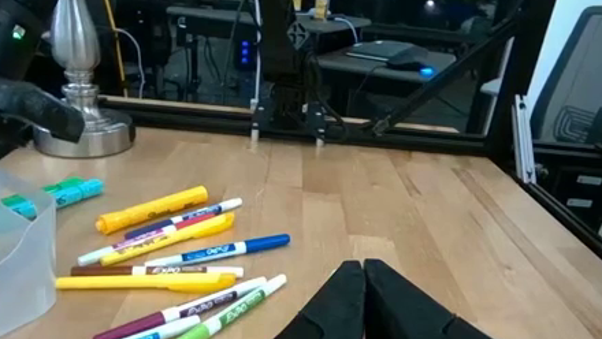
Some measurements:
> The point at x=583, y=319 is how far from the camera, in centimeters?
About 37.0 centimeters
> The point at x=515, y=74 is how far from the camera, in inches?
About 28.8 inches
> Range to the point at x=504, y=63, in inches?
About 29.6 inches
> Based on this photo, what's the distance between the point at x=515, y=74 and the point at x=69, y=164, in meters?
About 0.687 meters
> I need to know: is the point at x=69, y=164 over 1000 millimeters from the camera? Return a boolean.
False
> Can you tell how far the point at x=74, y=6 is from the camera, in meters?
About 0.590 meters
